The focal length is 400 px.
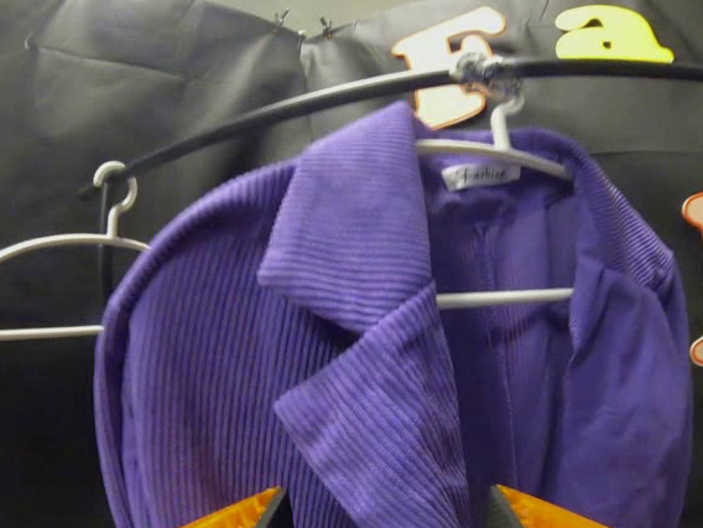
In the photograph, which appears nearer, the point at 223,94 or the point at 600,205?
the point at 600,205

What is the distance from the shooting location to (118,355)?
0.440ft

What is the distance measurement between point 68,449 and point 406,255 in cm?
57.2

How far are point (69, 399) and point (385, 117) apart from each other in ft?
1.809

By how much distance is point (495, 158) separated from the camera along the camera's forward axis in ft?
0.694

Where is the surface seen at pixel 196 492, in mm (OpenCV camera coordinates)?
(-64, 97, 121)

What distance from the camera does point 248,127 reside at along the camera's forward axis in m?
0.284

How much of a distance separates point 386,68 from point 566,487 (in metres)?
0.932

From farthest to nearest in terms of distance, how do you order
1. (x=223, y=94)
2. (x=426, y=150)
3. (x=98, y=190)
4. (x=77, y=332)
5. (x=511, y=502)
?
1. (x=223, y=94)
2. (x=98, y=190)
3. (x=77, y=332)
4. (x=426, y=150)
5. (x=511, y=502)

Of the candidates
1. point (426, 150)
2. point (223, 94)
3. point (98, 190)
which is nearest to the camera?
point (426, 150)

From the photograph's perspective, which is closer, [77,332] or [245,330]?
[245,330]

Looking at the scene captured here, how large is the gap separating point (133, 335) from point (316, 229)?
8.2cm

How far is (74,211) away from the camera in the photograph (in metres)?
0.456

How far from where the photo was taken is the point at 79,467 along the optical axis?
398mm

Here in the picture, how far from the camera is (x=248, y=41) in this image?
2.695 ft

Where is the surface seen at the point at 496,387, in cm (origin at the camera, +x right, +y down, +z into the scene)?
(8.7, 8.3, 21.5)

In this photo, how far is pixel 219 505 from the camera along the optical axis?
0.125m

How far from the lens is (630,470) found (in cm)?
16.8

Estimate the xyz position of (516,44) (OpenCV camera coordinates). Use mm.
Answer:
(305, -509, 624)

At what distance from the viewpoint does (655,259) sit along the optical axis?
8.54 inches

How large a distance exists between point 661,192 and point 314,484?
602mm

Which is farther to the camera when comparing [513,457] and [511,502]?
[513,457]

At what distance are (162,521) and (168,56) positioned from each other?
33.50 inches
